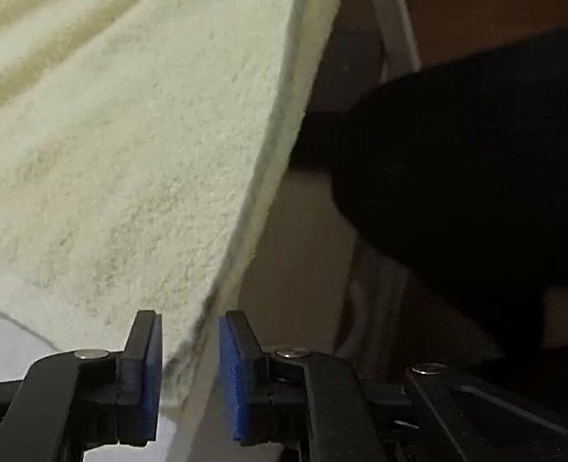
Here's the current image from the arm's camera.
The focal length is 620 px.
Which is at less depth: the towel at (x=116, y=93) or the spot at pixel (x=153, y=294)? the spot at pixel (x=153, y=294)
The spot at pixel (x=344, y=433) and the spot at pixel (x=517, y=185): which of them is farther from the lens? the spot at pixel (x=517, y=185)
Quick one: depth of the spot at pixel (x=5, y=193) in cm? 23.7cm
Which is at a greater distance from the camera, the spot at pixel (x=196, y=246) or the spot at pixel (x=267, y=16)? the spot at pixel (x=267, y=16)
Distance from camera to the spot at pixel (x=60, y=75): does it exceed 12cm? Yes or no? yes
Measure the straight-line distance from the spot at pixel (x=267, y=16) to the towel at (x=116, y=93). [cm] 6.9cm
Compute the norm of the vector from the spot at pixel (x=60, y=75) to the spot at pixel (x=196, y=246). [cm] 13.0cm
